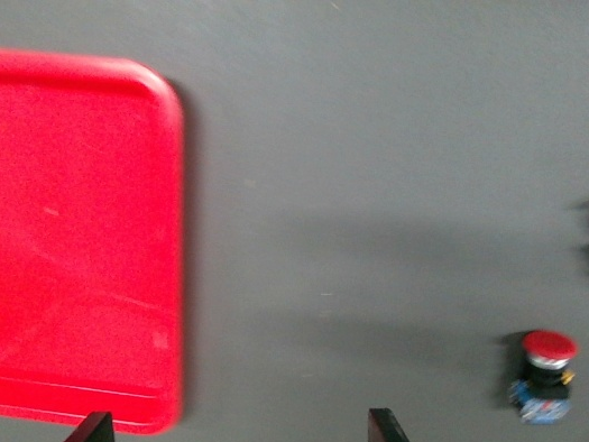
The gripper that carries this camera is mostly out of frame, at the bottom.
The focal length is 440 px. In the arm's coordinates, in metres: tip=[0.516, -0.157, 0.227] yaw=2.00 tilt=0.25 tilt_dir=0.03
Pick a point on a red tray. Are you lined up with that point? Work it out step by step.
Red tray: at (46, 156)
Where the gripper would land: (283, 263)
Gap right in the picture ~ -0.199 m
Gap up in the picture ~ 0.094 m
Picture right, in the arm's axes = (cos(yaw), sin(yaw)) = (cos(2.00), sin(2.00)) = (-0.416, 0.909)
Picture up, in the arm's axes = (-sin(yaw), cos(yaw)) = (-0.909, -0.416)
Move = gap right * picture right + gap up * picture up = -0.199 * (-0.416, 0.909) + 0.094 * (-0.909, -0.416) = (-0.003, -0.220) m
New position = tip + move = (0.516, -0.157) + (-0.003, -0.220) = (0.513, -0.377) m
Length of the move = sqrt((-0.003)**2 + (-0.220)**2) = 0.220 m
Lined up (within 0.02 m)? 0.220 >= 0.02, so no
